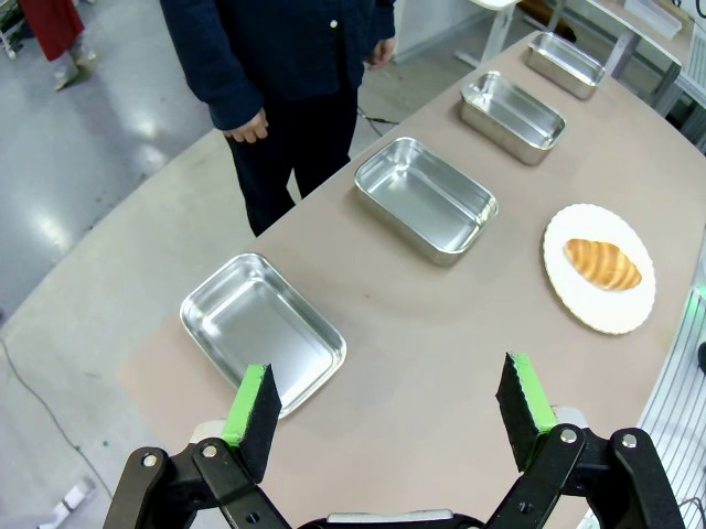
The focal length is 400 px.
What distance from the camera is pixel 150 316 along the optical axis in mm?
1401

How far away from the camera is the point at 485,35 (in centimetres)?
226.8

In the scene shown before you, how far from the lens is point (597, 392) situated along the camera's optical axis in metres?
0.469

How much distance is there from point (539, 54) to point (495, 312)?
23.71 inches

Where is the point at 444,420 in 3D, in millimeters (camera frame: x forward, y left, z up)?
(453, -110, -182)

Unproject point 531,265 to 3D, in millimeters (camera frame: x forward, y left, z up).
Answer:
(552, -263, 8)

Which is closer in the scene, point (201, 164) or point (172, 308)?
point (172, 308)

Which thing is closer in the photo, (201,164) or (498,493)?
(498,493)

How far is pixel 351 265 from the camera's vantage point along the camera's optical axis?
53.9cm

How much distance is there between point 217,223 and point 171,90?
98.8 centimetres

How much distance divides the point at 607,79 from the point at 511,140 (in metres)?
0.503

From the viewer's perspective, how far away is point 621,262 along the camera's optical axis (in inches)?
20.68

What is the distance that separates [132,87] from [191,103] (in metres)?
0.480

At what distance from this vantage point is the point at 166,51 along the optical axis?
6.899 ft

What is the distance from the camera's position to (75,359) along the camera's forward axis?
51.36 inches

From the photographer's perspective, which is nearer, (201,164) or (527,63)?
(527,63)

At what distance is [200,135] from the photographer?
5.841 ft

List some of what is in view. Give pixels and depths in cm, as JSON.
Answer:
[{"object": "croissant", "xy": [603, 266], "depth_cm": 52.2}]
